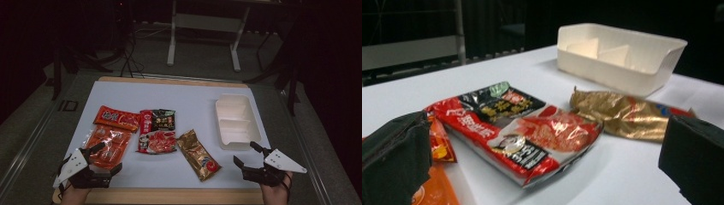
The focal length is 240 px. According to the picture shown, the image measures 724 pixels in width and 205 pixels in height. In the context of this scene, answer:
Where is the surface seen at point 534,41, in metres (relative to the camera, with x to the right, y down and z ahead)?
(-0.059, -0.412, 1.635)

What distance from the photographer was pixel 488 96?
366 mm

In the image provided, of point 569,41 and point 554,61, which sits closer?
point 569,41

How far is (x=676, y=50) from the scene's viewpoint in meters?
0.455

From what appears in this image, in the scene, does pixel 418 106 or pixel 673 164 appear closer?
pixel 673 164

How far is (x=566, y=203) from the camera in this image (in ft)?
0.740

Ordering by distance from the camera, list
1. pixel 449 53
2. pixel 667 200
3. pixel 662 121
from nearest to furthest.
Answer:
pixel 667 200, pixel 662 121, pixel 449 53

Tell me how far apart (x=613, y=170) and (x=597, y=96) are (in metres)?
0.133

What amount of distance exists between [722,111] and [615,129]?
0.236m

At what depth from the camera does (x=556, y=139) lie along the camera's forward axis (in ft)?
0.841

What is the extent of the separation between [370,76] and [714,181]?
2.278 metres

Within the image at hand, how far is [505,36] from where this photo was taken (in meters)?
2.732

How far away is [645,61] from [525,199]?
0.441 meters

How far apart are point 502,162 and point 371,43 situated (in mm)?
1920

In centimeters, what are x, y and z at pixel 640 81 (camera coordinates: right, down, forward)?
(17.3, -3.8, 44.4)

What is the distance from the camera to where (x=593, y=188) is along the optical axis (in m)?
0.248

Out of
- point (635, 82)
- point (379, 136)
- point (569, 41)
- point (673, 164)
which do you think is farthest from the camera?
point (569, 41)

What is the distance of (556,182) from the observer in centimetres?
24.9

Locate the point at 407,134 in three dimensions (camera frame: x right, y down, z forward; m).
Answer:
(-0.042, 0.010, 0.070)

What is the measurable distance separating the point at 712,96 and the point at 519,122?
422mm

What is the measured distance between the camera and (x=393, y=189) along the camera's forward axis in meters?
0.062

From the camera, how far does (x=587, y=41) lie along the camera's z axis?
581mm
